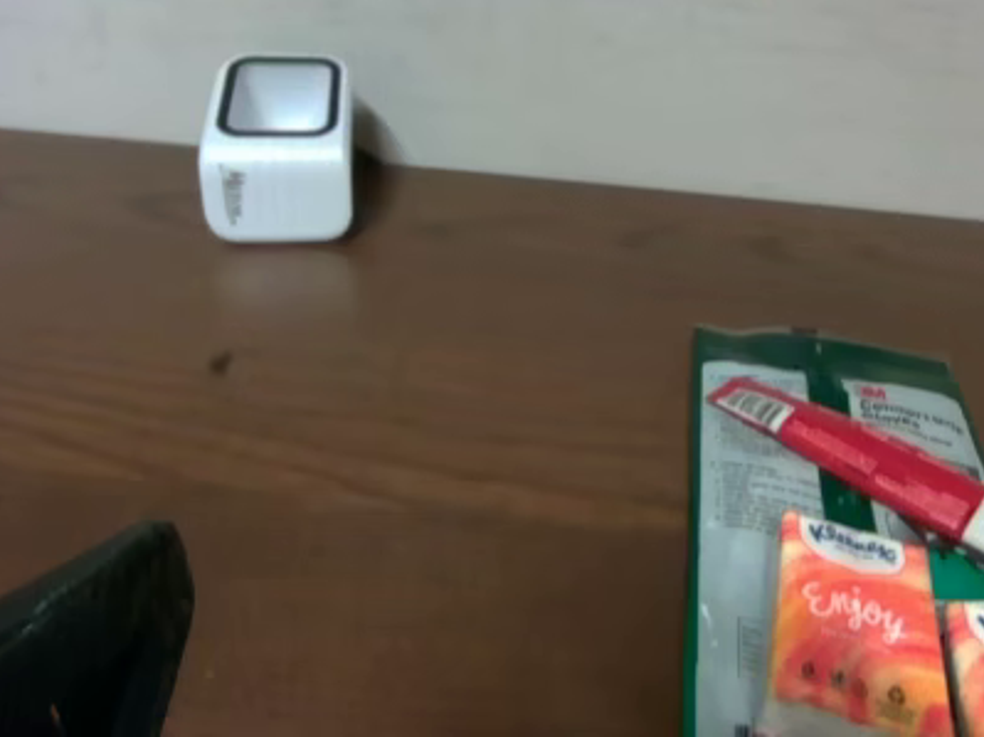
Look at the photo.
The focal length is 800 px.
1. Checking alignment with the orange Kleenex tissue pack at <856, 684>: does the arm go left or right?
Right.
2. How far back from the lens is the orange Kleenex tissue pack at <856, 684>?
22.5 cm.
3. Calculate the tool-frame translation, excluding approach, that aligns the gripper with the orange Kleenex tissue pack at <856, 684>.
7.9 cm right, 12.3 cm down.
